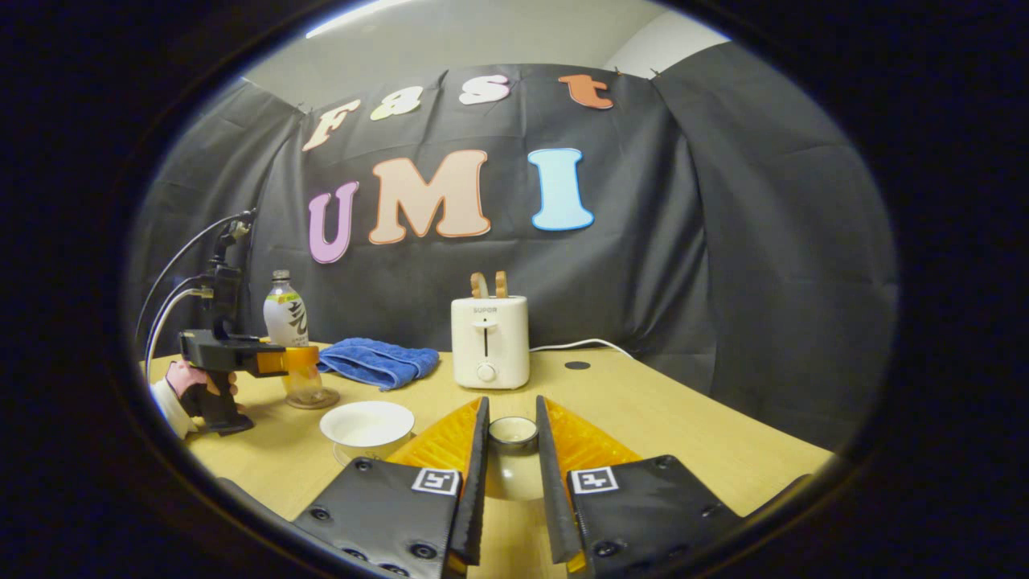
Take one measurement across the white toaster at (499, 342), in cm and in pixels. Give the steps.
True size ≈ 13.2 cm
Edge pixels: (451, 344), (528, 341)
Size in pixels = sqrt((528 - 451)^2 + (344 - 341)^2) = 77 px
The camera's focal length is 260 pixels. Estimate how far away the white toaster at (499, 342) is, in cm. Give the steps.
Distance from the camera = focal length * true size / size in pixels = 260 * 13.2 / 77 = 44.6 cm
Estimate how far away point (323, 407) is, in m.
0.27
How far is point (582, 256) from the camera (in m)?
0.67
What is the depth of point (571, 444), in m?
0.09
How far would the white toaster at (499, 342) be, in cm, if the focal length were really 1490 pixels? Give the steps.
Distance from the camera = focal length * true size / size in pixels = 1490 * 13.2 / 77 = 255.4 cm
